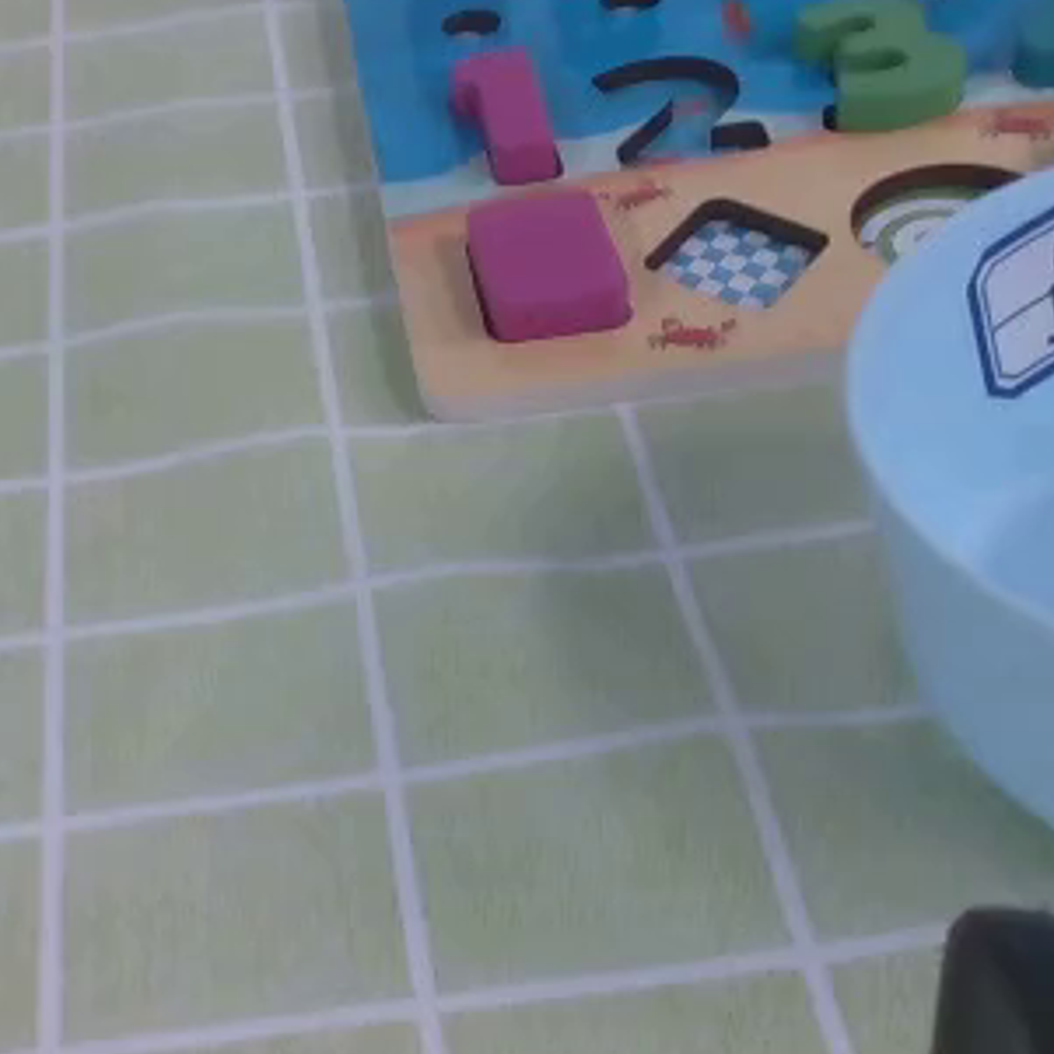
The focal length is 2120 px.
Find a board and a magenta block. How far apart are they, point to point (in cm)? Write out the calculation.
Board: at (758, 222), depth ≈ 38.1 cm
Magenta block: at (548, 260), depth ≈ 36.8 cm
Gap in the image plane ≈ 4.0 cm
Depth gap = 38.1 − 36.8 = 1.3 cm
Distance = √(gap in the image plane² + depth gap²) = √(4.0² + 1.3²) = 4.2 cm
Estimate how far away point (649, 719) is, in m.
0.298
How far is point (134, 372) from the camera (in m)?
0.376
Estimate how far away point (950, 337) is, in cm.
30.1
